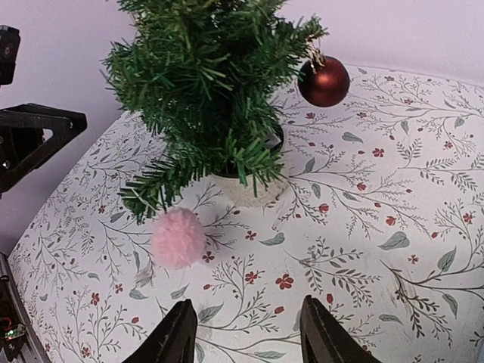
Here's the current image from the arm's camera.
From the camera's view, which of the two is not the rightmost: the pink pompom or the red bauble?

The pink pompom

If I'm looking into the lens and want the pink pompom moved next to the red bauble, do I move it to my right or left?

Left

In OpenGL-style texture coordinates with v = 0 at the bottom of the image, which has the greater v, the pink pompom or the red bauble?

The red bauble

